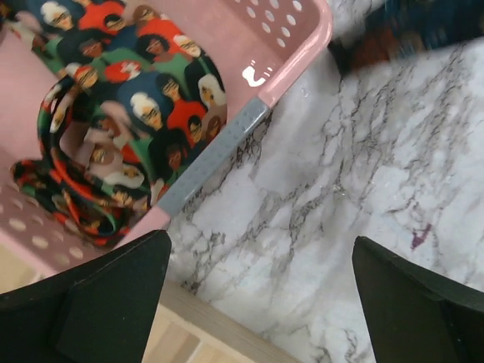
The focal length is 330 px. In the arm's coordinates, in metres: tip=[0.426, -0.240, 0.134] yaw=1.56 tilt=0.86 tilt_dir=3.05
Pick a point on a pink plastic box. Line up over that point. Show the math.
Pink plastic box: pixel (261, 43)
Going straight down, the gripper lands at: (246, 224)
Gap right in the image ≈ 0.011 m
Gap up in the image ≈ 0.140 m
Image right, in the arm's axes = (cos(yaw), sin(yaw)) = (cos(1.56), sin(1.56)) = (0.011, 1.000)
Image up, in the arm's axes = (-sin(yaw), cos(yaw)) = (-1.000, 0.011)
Move = gap right · image right + gap up · image up = 0.011 · (0.011, 1.000) + 0.140 · (-1.000, 0.011) = (-0.140, 0.013) m
Goal = tip + move = (0.426, -0.240) + (-0.140, 0.013) = (0.286, -0.227) m
Distance to move = √((-0.140)² + 0.013²) = 0.141 m
Already lined up (within 0.02 m)? 0.141 ≥ 0.02, so no
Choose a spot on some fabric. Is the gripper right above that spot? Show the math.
Fabric: pixel (143, 87)
Going straight down, the gripper lands at: (246, 224)
Gap right in the image ≈ -0.055 m
Gap up in the image ≈ 0.077 m
Image right, in the arm's axes = (cos(yaw), sin(yaw)) = (cos(1.56), sin(1.56)) = (0.011, 1.000)
Image up, in the arm's axes = (-sin(yaw), cos(yaw)) = (-1.000, 0.011)
Move = gap right · image right + gap up · image up = -0.055 · (0.011, 1.000) + 0.077 · (-1.000, 0.011) = (-0.078, -0.054) m
Goal = tip + move = (0.426, -0.240) + (-0.078, -0.054) = (0.348, -0.294) m
Distance to move = √((-0.078)² + (-0.054)²) = 0.095 m
Lined up (within 0.02 m)? 0.095 ≥ 0.02, so no
